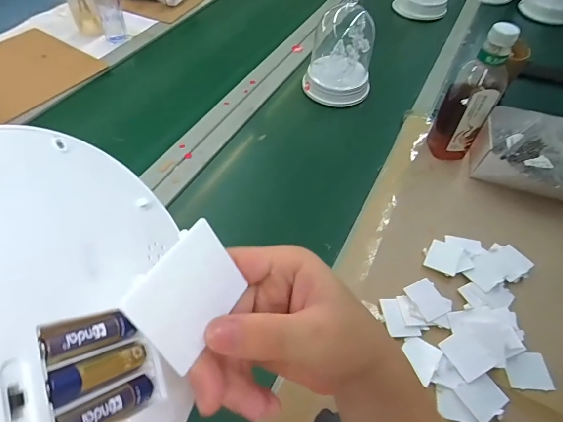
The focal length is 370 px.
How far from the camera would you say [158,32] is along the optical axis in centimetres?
103.0

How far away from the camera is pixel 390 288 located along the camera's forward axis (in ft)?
1.811

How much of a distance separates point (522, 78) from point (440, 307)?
39.38 inches

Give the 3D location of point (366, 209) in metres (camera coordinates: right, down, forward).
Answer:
(0.147, -0.002, 0.640)

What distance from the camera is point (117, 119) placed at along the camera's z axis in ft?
2.562

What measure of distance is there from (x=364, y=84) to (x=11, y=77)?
0.796 meters

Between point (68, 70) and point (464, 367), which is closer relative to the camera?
point (464, 367)

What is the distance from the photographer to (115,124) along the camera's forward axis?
769 millimetres

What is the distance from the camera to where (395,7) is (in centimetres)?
121.1

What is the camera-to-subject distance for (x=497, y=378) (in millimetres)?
470

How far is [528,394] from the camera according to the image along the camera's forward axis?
457 mm

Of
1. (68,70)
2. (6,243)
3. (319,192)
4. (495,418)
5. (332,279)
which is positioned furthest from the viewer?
(68,70)

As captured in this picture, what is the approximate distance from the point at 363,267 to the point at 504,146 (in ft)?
1.304

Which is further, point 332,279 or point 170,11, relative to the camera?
point 170,11

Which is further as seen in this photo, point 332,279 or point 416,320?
point 416,320

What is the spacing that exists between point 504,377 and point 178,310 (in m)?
0.470

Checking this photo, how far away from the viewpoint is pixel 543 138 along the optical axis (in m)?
0.727

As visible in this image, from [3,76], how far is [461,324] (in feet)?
3.394

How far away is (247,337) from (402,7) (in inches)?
50.86

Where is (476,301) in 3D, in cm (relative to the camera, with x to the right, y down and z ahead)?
(27.8, 12.9, 53.1)

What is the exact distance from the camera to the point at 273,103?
877mm

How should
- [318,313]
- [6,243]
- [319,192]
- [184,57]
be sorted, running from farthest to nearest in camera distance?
[184,57]
[319,192]
[318,313]
[6,243]

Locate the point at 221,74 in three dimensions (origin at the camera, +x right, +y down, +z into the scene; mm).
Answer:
(-148, -336, 910)
